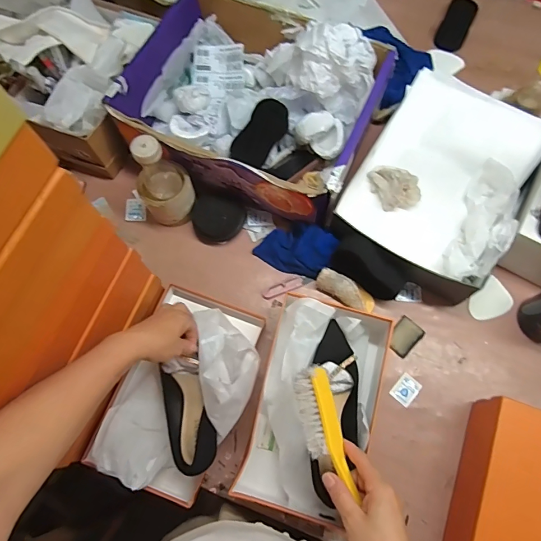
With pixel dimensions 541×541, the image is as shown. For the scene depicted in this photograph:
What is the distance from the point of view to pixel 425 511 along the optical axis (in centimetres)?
56.3

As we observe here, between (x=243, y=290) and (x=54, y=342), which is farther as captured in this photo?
(x=243, y=290)

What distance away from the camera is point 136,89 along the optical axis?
702 millimetres

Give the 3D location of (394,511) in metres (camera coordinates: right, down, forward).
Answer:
(0.127, 0.246, 0.396)

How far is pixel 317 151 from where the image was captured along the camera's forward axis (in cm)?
69.9

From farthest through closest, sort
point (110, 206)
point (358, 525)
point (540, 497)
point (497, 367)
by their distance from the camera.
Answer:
point (110, 206) > point (497, 367) > point (540, 497) > point (358, 525)

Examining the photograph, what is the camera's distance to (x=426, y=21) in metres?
0.892

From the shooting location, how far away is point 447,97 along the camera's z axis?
0.672 metres

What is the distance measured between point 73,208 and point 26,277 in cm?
7.6

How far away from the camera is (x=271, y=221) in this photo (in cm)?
74.6

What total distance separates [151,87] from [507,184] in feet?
2.059

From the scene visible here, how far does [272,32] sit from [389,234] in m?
0.440

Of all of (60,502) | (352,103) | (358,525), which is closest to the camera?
(358,525)

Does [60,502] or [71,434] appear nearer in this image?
[71,434]

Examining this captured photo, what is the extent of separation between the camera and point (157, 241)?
732 mm

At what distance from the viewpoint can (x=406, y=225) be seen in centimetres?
66.1

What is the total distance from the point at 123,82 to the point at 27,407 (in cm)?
54.5

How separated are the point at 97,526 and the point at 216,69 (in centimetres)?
120.5

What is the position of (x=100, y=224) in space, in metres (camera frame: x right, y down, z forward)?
(-0.187, -0.051, 0.448)

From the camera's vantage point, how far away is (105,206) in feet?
2.520

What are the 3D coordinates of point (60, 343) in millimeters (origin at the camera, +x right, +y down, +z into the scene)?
(-233, 82, 451)

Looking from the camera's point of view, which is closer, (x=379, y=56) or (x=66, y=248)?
(x=66, y=248)

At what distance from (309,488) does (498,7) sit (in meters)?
1.045
